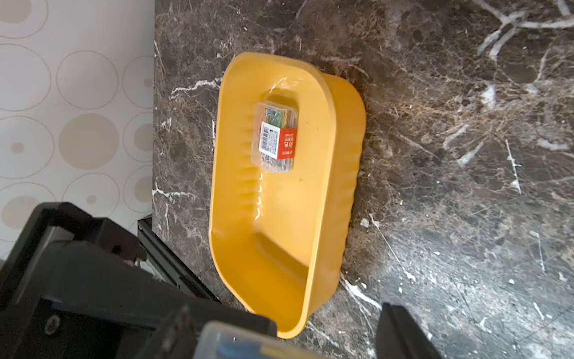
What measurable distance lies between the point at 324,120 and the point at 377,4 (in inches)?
4.40

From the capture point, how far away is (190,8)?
0.500m

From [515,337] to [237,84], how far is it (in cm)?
31.2

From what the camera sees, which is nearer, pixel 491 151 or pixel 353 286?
pixel 491 151

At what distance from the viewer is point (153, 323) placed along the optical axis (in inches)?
4.77

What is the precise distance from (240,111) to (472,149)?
236 mm

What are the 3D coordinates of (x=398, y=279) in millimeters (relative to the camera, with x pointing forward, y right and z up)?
(311, 99, -80)

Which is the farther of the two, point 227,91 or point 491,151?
point 227,91

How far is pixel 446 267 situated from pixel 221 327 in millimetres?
242

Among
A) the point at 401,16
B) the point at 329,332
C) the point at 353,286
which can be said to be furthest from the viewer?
the point at 329,332

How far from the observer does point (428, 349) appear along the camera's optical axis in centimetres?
8.1

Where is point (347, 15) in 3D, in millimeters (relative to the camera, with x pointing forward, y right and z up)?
(303, 57, 146)

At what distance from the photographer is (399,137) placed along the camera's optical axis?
0.287m

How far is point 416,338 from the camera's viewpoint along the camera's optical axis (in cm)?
8.5

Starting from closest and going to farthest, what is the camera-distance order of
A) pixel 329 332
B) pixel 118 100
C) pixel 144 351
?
pixel 144 351 → pixel 329 332 → pixel 118 100

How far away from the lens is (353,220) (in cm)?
33.8

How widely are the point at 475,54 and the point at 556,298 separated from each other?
0.160m

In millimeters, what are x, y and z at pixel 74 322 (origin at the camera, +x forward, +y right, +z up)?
(134, -81, -49)

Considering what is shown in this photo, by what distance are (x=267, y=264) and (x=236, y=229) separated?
0.055m

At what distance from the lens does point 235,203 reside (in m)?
0.417

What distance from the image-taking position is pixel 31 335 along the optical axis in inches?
4.71

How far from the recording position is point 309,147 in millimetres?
357
